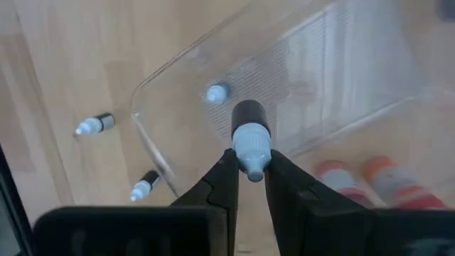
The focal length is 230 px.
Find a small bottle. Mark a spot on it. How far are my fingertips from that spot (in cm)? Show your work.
Where the fingertips would meet: pixel (248, 165), depth ≈ 10.9 cm
Small bottle: pixel (147, 182), depth ≈ 26.9 cm
Ahead = object depth − fingertip depth = 26.9 − 10.9 = 16.0 cm
Right of the fingertips ≈ -10.4 cm
Down from the fingertips ≈ 4.7 cm
Straight-line distance = √(ahead² + right² + down²) = √(16.0² + (-10.4)² + 4.7²) = 19.7 cm
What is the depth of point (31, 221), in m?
0.347
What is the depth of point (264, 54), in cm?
23.5
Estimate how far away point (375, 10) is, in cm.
21.1
